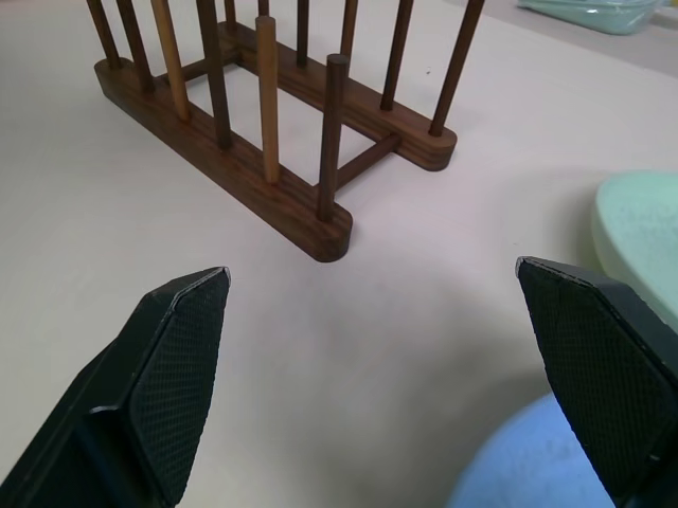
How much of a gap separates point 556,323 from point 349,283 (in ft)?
0.399

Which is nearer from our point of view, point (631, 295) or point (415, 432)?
point (631, 295)

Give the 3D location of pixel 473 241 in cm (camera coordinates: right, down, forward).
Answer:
(7.3, -0.6, 22.0)

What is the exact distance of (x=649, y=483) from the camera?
6.1 cm

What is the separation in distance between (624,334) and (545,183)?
0.212 meters

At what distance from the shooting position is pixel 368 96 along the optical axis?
280 millimetres

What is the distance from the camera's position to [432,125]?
0.824ft

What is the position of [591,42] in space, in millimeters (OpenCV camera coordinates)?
(250, -204, 399)

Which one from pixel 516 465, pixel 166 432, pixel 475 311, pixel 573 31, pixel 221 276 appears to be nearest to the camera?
pixel 166 432

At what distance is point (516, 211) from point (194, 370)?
0.210 metres

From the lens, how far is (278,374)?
0.169 metres

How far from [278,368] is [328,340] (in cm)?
2.5

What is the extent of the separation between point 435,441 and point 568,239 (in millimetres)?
135

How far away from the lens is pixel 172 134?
24.4cm

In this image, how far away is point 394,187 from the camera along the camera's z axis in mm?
247

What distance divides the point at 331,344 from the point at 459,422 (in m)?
0.059

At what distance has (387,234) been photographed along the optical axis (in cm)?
22.2

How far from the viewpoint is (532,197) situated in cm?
24.5

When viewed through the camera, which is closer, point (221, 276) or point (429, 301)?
point (221, 276)

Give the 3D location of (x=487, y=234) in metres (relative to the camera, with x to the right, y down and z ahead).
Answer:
(0.083, -0.010, 0.224)

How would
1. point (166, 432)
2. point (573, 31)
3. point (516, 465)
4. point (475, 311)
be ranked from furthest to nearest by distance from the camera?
point (573, 31) → point (475, 311) → point (516, 465) → point (166, 432)

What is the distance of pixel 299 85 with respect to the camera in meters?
0.297
